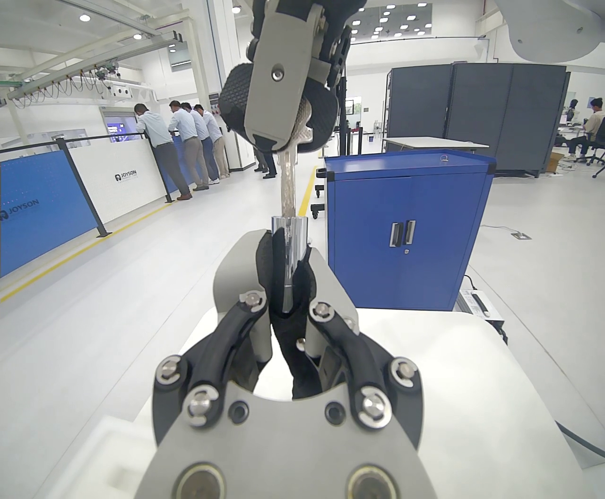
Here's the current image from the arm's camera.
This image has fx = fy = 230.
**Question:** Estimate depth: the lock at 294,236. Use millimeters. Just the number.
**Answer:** 114

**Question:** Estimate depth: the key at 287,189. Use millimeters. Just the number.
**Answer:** 119

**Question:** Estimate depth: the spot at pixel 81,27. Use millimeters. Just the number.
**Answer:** 3709

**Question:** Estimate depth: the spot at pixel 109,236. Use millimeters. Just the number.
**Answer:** 2888

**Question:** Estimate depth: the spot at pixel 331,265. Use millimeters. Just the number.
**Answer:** 1097

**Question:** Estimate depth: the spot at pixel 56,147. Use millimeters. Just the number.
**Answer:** 2416

